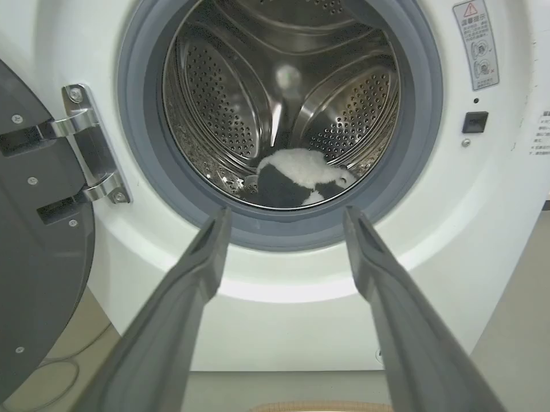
For this image, determine the depth of the point at x=27, y=19. Use m. Number only.
Answer:
0.248
For this image, determine the depth of the point at x=439, y=117. Use m. Number only.
Answer:
0.277
For this image, determine the depth of the point at x=279, y=389. Use m. Number only.
Answer:
0.535
For this image, determine the depth of the point at x=323, y=322. Use m. Number only.
Answer:
0.443
For this image, determine the depth of the point at x=92, y=228. Use m. Number only.
Answer:
0.345
